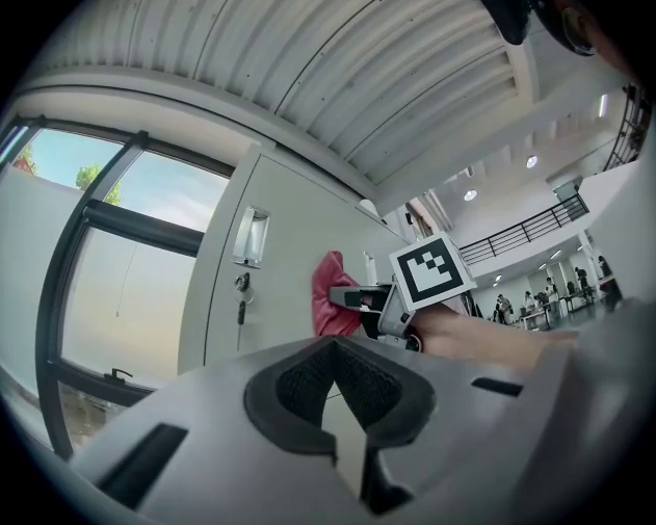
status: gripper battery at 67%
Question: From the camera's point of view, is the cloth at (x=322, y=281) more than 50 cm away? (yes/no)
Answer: no

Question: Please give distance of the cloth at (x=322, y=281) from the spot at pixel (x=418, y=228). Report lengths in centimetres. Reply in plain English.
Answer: It comes to 442.2 cm.

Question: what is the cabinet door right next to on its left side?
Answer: a dark-framed window

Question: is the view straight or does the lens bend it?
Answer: strongly bent, like a fisheye

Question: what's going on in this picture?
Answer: a fisheye view from a gripper shows a pale cabinet with keys in its lock, a red cloth-like item and an arm beside a black and white marker, inside a bright building with big windows.

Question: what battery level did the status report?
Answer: the gripper battery was reported at 67%.

